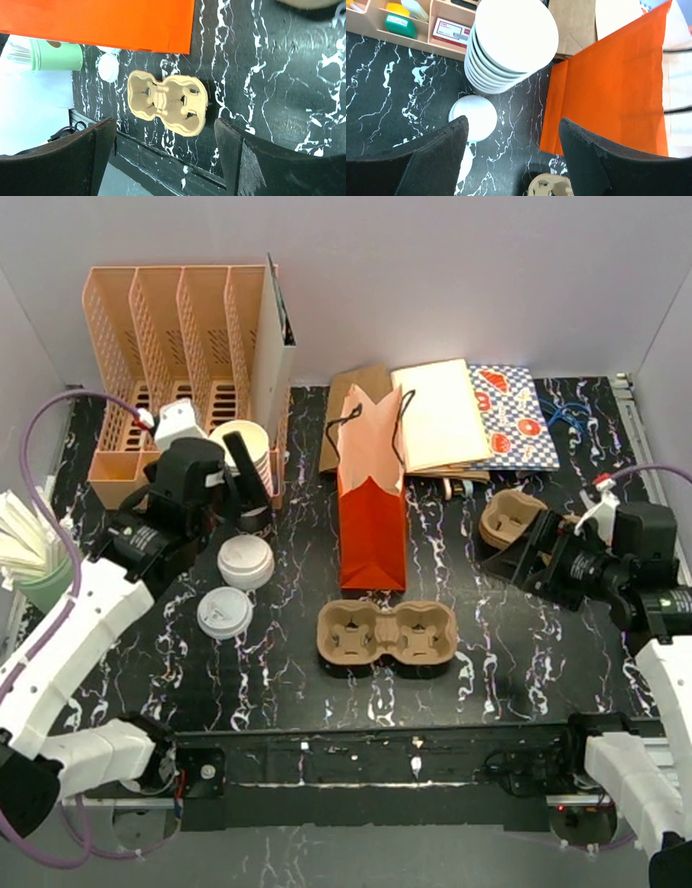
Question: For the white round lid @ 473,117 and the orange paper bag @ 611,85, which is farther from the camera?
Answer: The white round lid

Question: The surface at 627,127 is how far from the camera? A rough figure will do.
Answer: 0.21m

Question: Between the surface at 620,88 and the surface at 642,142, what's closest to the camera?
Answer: The surface at 642,142

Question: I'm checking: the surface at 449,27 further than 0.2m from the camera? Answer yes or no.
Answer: Yes

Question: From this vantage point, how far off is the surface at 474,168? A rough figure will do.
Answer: 0.35m

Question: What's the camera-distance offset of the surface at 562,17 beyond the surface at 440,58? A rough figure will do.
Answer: 0.07m

